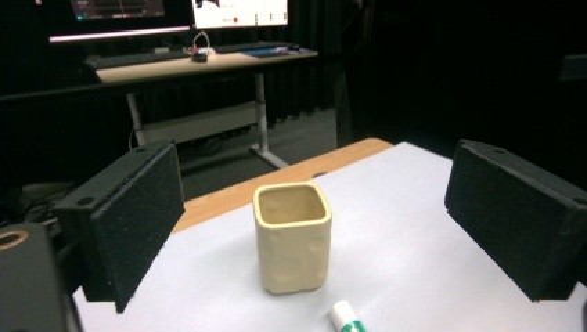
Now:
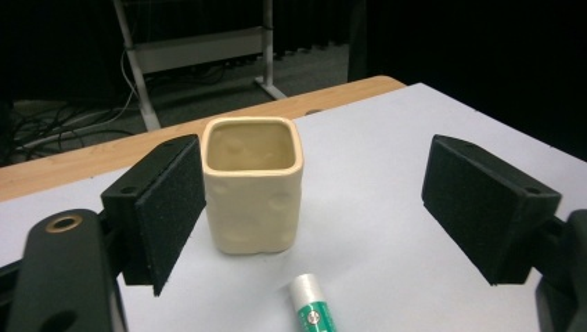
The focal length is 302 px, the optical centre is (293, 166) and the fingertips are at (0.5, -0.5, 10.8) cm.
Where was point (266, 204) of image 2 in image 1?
[306, 247]
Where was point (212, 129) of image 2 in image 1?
[258, 195]
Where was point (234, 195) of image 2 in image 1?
[284, 242]
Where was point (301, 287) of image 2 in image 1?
[339, 311]
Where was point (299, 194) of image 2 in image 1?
[330, 238]
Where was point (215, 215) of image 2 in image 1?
[267, 259]
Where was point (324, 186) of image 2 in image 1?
[341, 233]
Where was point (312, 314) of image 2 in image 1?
[352, 330]
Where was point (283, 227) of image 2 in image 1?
[319, 266]
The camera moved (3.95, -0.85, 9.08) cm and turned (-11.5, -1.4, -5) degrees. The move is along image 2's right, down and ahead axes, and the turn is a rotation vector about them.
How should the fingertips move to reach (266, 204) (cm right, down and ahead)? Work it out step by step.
In image 1: (306, 247)
Lens distortion: small
Corrected for the turn = (306, 247) rotated by (11.5, 1.4, 5) degrees = (309, 186)
Disparity in x = 309 - 266 = 43 px
Pixels from centre = 309 - 293 = 16 px
Depth = (focal length × move right - pixels from centre × move ahead) / disparity = (302 × 3.95 - 16 × 9.08) / 43 = (1192.9 - 145.28) / 43 = 1047.62 / 43 = 24.4 cm
Right of the camera = (x - centre x) × depth / focal length = (266 - 293) × 24.4 / 302 = -2.2 cm
Down from the camera = (y - centre y) × depth / focal length = (204 - 166) × 24.4 / 302 = 3.1 cm
Offset = (right, down, depth) - fingertips = (-2.2, 3.1, 24.4) - (0.5, -0.5, 10.8) = (-2.7, 3.6, 13.6) cm
Would the fingertips close on that exact spot? no
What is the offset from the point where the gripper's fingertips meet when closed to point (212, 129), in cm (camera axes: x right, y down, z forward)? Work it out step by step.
In image 1: (258, 195)
Lens distortion: small
Corrected for the turn = (258, 195) rotated by (11.5, 1.4, 5) degrees = (266, 131)
Disparity in x = 266 - 212 = 54 px
Pixels from centre = 266 - 293 = -27 px
Depth = (focal length × move right - pixels from centre × move ahead) / disparity = (302 × 3.95 - (-27) × 9.08) / 54 = (1192.9 - (-245.16)) / 54 = 1438.06 / 54 = 26.6 cm
Right of the camera = (x - centre x) × depth / focal length = (212 - 293) × 26.6 / 302 = -7.1 cm
Down from the camera = (y - centre y) × depth / focal length = (129 - 166) × 26.6 / 302 = -3.3 cm
Offset = (right, down, depth) - fingertips = (-7.1, -3.3, 26.6) - (0.5, -0.5, 10.8) = (-7.6, -2.8, 15.8) cm
Would the fingertips close on that exact spot? no
